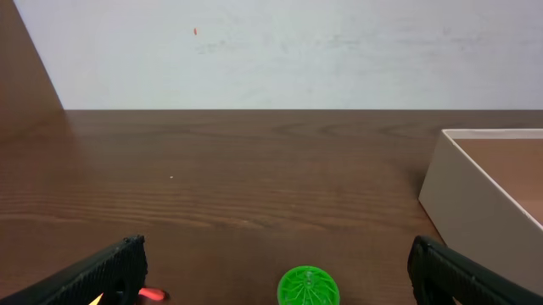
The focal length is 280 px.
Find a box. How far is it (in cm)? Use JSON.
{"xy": [481, 193], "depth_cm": 24.1}
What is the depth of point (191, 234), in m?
0.316
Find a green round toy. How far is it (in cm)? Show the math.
Position in the image: (308, 287)
Opposite edges: (278, 285), (336, 285)
Size in pixels = 336 - 278 = 58 px
Actual size: about 4.9 cm
Distance = focal length * actual size / size in pixels = 280 * 4.9 / 58 = 23.7 cm
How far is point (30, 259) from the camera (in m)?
0.291
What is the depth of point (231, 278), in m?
0.267
